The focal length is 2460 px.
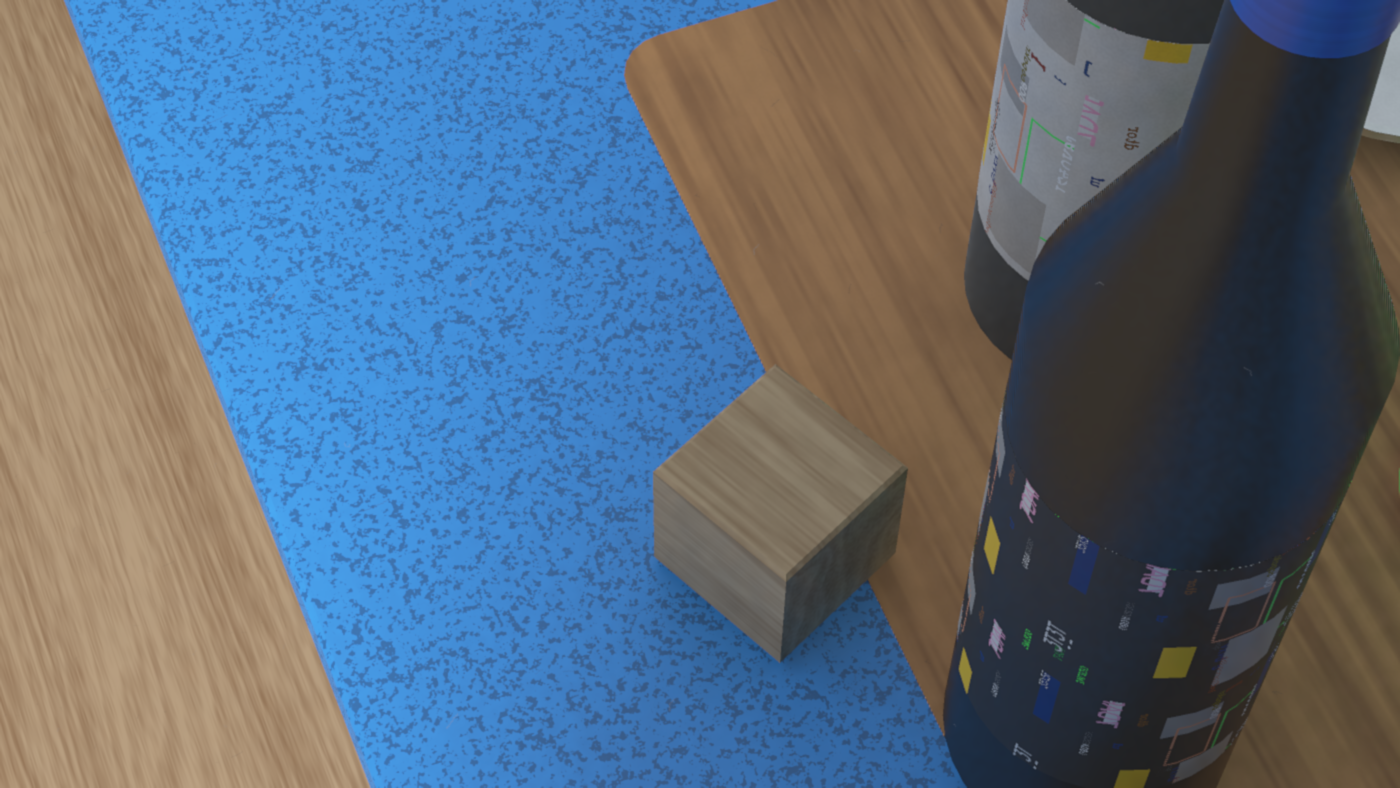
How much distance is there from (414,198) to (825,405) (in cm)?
16.7

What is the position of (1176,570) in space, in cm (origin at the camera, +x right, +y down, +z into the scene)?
(9.9, 3.7, 51.1)

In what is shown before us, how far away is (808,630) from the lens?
0.666 m

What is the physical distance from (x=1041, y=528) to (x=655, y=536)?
16.9cm

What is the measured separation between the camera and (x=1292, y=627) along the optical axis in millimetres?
673

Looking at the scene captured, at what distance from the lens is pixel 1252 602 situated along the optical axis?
1.733 feet

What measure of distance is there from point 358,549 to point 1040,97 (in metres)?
0.224

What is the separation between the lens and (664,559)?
2.224 feet

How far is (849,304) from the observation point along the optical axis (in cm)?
73.1

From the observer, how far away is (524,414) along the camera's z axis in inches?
27.95

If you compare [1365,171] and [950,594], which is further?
[1365,171]

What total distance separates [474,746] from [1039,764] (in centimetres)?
15.1

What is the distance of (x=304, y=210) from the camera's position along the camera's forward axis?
750 mm

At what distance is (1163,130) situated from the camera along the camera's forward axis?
24.29 inches

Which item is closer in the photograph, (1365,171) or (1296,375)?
(1296,375)

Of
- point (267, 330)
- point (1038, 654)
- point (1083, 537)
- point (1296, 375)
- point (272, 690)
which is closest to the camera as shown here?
point (1296, 375)

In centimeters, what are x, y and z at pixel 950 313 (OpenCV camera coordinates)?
(7.4, -2.4, 73.0)
